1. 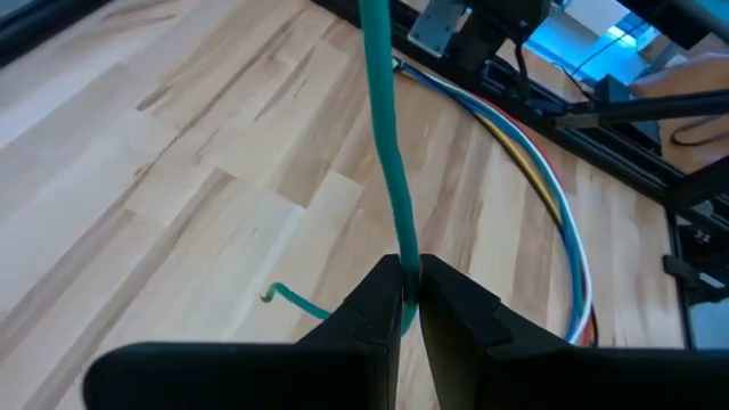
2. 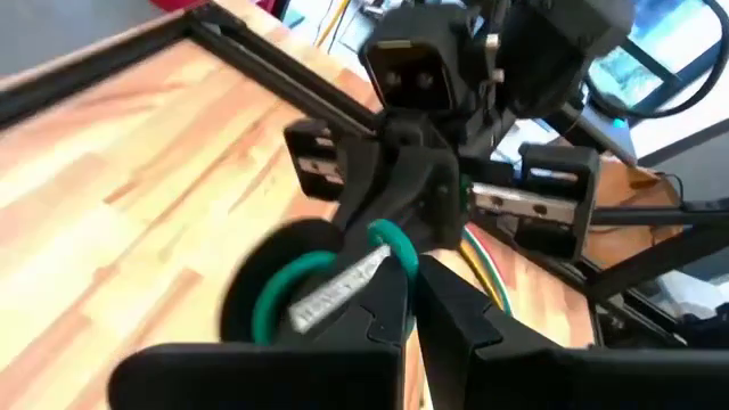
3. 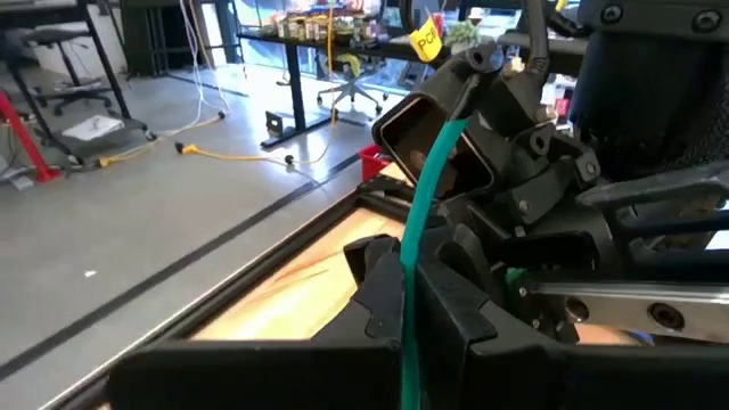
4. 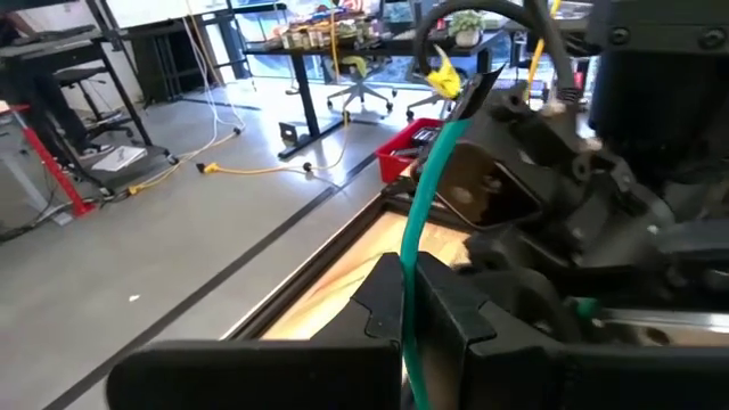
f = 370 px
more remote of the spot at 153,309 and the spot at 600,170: The spot at 153,309
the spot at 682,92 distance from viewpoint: 142 mm
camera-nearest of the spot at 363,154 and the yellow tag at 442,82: The yellow tag at 442,82
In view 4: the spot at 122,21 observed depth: 3279 mm
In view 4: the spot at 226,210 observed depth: 2325 mm
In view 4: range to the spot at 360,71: 3313 mm
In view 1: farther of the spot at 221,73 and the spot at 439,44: The spot at 439,44
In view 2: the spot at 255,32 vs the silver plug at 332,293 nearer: The silver plug at 332,293
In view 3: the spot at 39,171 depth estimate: 2357 mm
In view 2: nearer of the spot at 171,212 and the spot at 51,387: The spot at 51,387
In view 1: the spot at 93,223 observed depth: 272 mm
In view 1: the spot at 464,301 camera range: 73 mm
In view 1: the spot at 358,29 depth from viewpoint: 483 mm
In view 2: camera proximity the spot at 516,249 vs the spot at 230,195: The spot at 230,195
